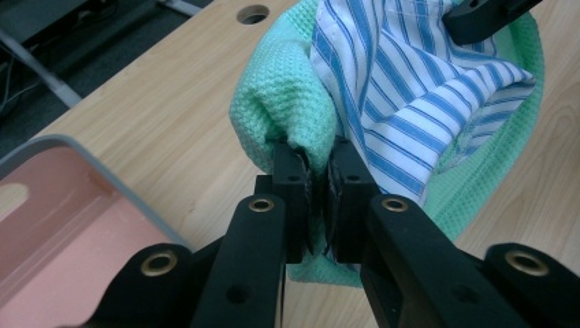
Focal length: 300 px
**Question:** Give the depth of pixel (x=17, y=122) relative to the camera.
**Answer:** 1425 mm.

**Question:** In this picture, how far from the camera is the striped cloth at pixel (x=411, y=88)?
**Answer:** 115 mm.

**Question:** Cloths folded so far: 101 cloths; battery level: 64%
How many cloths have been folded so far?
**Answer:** So far, 101 cloths have been folded.

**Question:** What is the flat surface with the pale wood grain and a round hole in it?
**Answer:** It is a wooden table or desk top.

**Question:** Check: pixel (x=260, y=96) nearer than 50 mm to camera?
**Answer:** No.

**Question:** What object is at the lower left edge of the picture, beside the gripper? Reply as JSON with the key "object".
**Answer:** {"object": "plastic tray or bin"}

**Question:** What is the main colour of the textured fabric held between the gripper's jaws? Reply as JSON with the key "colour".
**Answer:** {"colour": "mint green"}

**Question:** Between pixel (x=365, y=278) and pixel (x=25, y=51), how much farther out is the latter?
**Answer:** 1204 mm.

